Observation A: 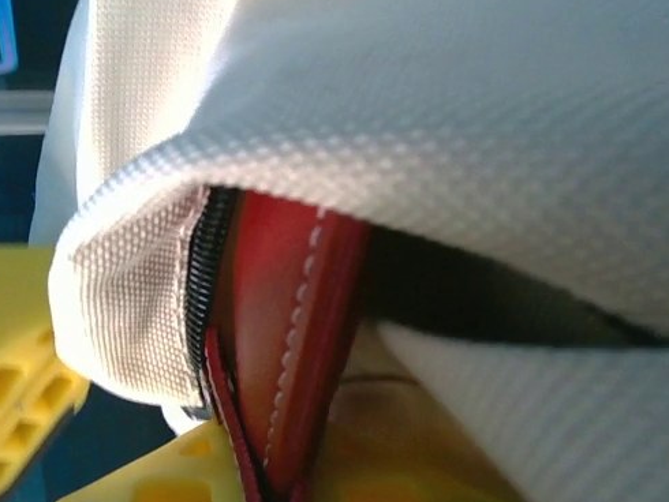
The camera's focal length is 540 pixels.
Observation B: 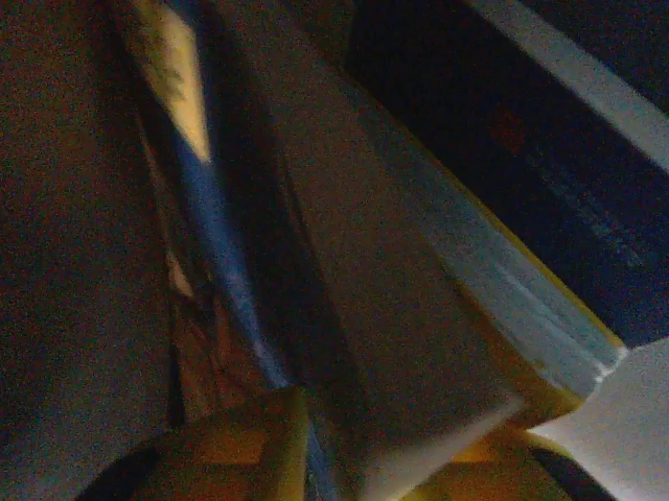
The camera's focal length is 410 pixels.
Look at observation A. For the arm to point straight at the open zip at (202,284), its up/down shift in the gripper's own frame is 28 mm up.
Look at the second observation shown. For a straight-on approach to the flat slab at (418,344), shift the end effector 12 mm right and 32 mm up.
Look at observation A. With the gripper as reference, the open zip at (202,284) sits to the left.
